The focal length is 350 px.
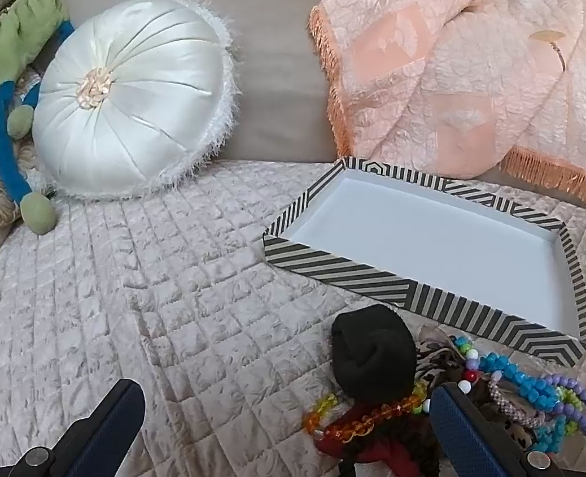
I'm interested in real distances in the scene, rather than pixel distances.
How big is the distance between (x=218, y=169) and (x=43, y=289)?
341mm

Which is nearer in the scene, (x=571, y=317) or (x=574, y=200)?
(x=571, y=317)

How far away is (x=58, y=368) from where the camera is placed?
9.68 inches

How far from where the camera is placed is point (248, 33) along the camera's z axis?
1.740 feet

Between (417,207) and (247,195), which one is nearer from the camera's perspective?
(417,207)

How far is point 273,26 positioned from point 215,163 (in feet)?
0.90

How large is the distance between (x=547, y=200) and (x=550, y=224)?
6.48 inches

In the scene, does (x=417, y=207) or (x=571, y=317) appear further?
(x=417, y=207)

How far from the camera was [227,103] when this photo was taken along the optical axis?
19.62 inches

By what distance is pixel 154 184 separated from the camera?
488mm

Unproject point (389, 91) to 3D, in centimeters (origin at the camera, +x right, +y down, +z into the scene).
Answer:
(14.8, -23.1, 49.3)

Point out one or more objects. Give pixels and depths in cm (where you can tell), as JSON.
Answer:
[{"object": "round white cushion", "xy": [133, 103], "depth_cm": 45.4}, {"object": "black scrunchie", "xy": [373, 355], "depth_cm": 18.8}, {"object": "peach fringed throw", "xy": [489, 52], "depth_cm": 44.9}, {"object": "amber bead bracelet", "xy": [370, 420]}, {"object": "red scrunchie", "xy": [390, 454], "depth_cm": 17.6}]

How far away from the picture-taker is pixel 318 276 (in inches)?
12.94

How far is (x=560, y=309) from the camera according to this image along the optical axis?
0.28 metres

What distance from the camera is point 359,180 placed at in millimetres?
491

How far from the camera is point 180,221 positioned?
0.44m

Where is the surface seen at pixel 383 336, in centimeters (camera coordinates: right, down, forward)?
(5.3, 5.7, 19.4)

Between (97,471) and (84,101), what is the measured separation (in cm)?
56.6
